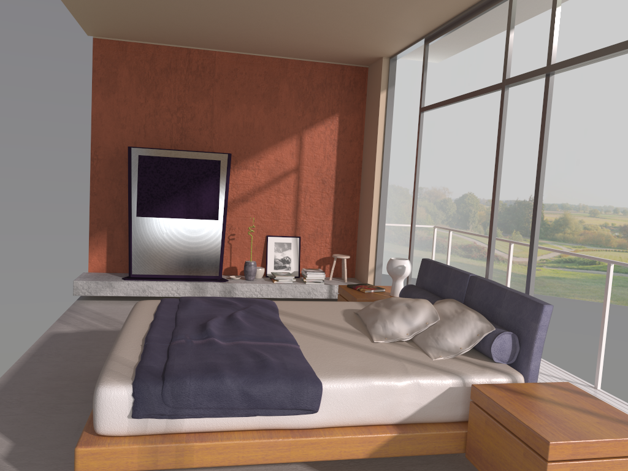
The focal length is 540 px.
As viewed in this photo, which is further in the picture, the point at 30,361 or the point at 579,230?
the point at 579,230

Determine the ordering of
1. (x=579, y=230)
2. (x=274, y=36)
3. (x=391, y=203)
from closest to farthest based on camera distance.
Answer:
(x=274, y=36), (x=579, y=230), (x=391, y=203)

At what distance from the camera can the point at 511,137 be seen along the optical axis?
72.4ft

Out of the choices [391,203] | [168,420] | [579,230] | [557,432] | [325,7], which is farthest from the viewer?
[391,203]

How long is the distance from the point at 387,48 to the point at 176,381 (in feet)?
16.4

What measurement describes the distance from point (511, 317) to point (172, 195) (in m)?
4.48

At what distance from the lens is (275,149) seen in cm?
717

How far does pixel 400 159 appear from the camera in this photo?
79.5 feet

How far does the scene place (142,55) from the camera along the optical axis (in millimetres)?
6711

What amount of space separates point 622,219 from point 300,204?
693 inches

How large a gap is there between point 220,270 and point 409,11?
363 cm

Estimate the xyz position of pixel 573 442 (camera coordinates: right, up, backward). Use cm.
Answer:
(103, -83, -217)

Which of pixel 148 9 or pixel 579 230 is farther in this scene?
pixel 579 230

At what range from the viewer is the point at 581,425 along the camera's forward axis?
2.32 meters

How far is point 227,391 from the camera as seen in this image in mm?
2548

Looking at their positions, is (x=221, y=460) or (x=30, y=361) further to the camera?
(x=30, y=361)

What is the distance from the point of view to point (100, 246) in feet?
22.4

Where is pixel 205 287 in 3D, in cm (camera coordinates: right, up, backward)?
(-131, -63, -659)

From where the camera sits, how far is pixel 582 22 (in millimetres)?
20661

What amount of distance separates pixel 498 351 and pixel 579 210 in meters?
20.3

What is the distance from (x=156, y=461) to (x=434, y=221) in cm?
2208

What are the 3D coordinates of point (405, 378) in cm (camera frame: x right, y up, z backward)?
(47, -73, -280)

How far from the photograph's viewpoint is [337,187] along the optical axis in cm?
741
